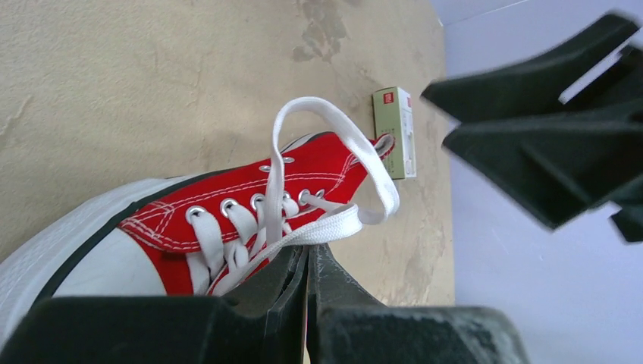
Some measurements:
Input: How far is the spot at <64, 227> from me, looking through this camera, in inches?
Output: 4.6 in
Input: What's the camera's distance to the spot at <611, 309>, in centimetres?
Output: 58.5 cm
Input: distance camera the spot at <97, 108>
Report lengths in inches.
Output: 5.9 in
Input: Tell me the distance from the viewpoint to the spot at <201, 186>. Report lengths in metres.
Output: 0.144 m
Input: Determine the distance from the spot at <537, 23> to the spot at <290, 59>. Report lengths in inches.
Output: 27.9 in
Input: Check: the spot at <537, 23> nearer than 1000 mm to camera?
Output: yes
